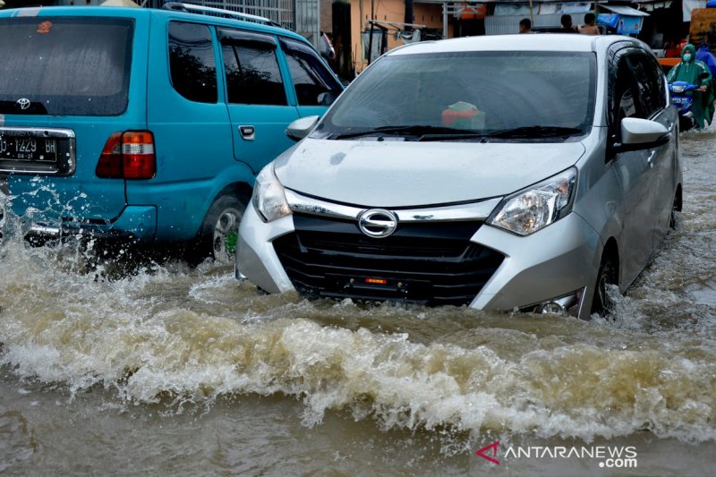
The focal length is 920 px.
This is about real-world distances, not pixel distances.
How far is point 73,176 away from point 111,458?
2.44m

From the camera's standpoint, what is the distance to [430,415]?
11.8 ft

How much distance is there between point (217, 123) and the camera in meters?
6.11

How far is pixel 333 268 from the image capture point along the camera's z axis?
14.3ft

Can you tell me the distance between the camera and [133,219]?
17.9 ft

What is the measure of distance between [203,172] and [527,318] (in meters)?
2.65

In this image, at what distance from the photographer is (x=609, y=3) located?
3722 centimetres

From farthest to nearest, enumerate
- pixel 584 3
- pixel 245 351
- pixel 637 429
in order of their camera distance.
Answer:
pixel 584 3, pixel 245 351, pixel 637 429

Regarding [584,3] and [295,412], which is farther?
[584,3]

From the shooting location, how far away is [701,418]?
3.54 m

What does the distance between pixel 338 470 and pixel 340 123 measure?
2584 millimetres

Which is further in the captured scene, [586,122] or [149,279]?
[149,279]

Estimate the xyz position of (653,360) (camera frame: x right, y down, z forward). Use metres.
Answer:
(1.23, 0.51, 3.84)

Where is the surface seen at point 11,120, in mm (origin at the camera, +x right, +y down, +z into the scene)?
(-2102, -716, 5586)

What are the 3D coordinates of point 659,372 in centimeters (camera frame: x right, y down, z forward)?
(122, 55, 375)

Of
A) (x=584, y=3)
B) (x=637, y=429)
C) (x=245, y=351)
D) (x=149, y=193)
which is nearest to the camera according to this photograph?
(x=637, y=429)

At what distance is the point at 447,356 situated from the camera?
3.89m

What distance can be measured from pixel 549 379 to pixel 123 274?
3.15m

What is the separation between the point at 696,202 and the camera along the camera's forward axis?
379 inches

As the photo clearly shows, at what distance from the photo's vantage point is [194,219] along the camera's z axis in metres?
5.89

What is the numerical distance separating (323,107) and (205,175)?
1853mm

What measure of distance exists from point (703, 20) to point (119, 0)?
19.8 m

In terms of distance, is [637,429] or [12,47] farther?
[12,47]
